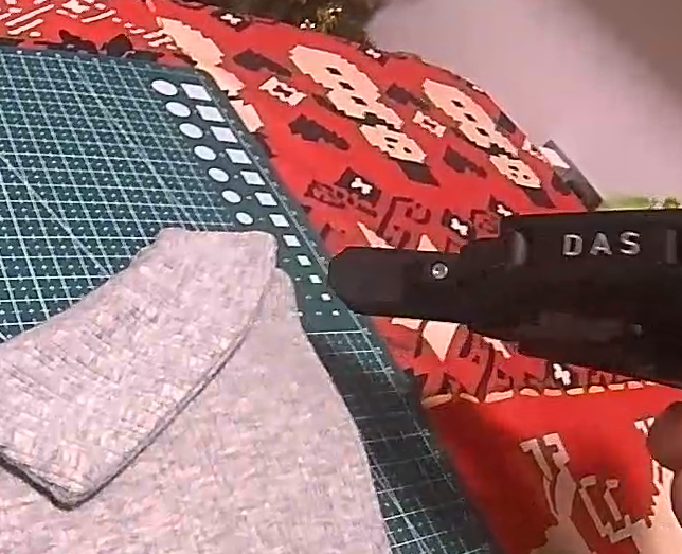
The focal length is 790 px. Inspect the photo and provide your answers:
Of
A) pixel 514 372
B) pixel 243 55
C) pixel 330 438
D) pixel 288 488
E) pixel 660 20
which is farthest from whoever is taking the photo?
pixel 660 20

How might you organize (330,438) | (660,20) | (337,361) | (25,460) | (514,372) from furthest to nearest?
(660,20) → (514,372) → (337,361) → (330,438) → (25,460)

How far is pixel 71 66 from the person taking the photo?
1.206ft

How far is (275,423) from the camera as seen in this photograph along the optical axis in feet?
0.685

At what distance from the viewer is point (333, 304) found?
1.088 feet

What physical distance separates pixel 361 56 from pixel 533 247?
40.8 centimetres

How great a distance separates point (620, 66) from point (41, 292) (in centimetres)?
117.3

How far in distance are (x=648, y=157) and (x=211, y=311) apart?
1115 mm

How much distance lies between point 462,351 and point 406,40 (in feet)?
4.298

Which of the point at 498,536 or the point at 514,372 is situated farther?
the point at 514,372

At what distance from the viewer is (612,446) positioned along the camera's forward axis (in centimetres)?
38.4

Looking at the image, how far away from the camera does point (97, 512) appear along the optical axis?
6.41 inches

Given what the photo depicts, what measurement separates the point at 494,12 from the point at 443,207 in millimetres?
1069

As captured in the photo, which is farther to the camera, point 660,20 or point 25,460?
point 660,20

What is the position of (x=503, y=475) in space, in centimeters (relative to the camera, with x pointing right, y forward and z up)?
(6.8, 31.4, -7.9)

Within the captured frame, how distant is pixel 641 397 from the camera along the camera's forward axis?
0.443m

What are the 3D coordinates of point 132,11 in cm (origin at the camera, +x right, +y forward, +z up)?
(-12.1, 45.9, 16.9)

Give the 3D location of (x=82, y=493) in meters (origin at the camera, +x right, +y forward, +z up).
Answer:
(-0.057, 0.161, -0.046)

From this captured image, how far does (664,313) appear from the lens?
7.80 inches

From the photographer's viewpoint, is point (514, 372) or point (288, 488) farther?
point (514, 372)

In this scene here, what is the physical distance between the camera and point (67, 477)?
0.161 meters

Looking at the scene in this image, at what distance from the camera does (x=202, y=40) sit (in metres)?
0.473

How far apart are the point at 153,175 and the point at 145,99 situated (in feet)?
0.209
